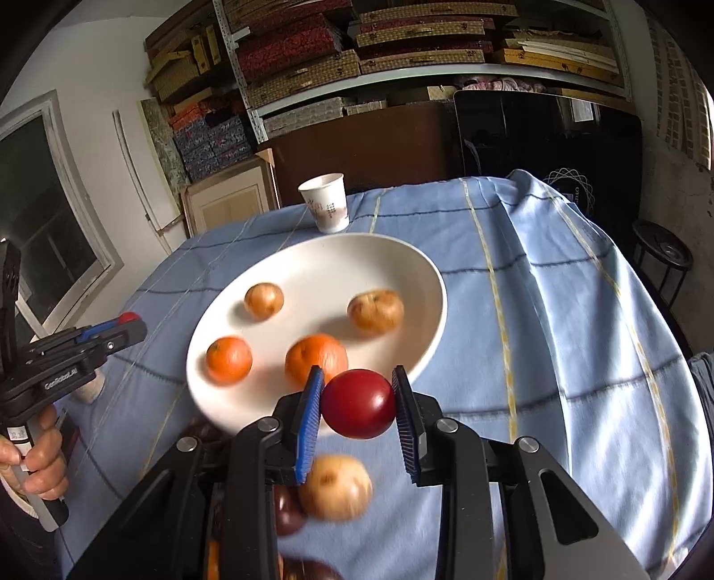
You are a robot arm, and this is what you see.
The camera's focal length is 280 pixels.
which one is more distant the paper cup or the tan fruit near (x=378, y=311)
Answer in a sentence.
Comparing how far the paper cup and the tan fruit near (x=378, y=311) are from the camera, the farther is the paper cup.
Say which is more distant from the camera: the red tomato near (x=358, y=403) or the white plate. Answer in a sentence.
Out of the red tomato near (x=358, y=403) and the white plate, the one further from the camera is the white plate.
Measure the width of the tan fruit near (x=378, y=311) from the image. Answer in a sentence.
Side to side, the width of the tan fruit near (x=378, y=311) is about 0.044 m.
